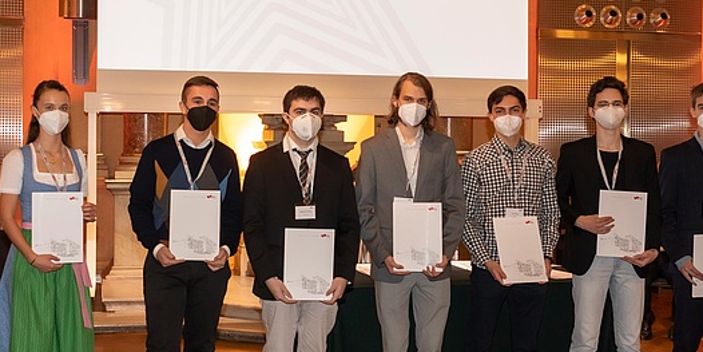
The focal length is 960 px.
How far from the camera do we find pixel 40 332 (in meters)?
3.63

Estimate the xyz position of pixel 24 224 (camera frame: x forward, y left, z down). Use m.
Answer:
(3.71, 1.29, 0.19)

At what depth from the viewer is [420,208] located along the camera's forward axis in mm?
3824

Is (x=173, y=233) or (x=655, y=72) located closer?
(x=173, y=233)

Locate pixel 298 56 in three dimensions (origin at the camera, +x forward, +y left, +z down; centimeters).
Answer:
(609, 34, -75)

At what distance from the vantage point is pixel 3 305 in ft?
12.1

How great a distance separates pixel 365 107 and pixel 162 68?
1.32 m

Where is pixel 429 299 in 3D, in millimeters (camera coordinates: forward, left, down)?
(3925, -316, 501)

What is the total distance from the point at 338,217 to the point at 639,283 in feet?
4.53

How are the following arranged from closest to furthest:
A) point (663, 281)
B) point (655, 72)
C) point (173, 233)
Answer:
point (173, 233)
point (663, 281)
point (655, 72)

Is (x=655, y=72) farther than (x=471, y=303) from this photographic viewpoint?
Yes

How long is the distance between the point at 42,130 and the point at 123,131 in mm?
4777

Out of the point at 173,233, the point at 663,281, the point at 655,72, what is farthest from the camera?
the point at 655,72

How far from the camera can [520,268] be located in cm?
396

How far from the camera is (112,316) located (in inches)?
287

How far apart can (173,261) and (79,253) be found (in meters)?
0.38

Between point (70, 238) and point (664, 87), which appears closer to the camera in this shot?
point (70, 238)

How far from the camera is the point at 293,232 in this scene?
368cm

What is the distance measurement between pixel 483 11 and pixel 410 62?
0.57 metres

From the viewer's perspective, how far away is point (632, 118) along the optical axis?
10664 millimetres

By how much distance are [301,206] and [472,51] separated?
9.65ft

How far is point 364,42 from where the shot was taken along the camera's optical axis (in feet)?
20.4

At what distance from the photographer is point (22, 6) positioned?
9.08m
